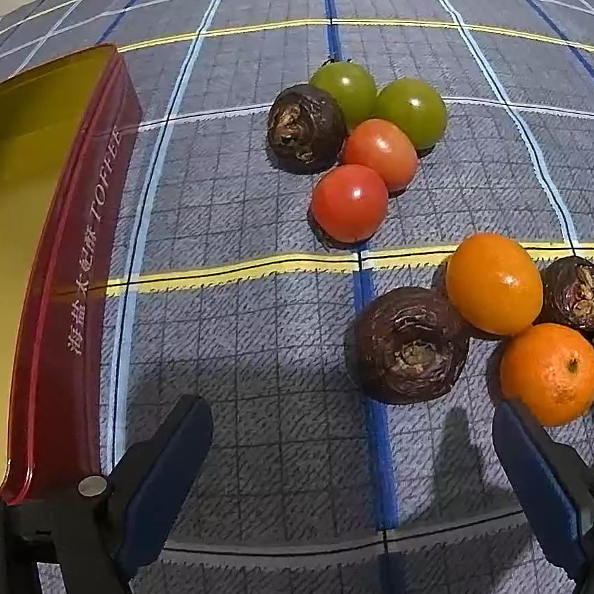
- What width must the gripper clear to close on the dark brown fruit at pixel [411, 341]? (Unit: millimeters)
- Somewhere near 38 millimetres.
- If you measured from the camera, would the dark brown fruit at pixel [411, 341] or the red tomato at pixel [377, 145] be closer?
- The dark brown fruit is closer to the camera.
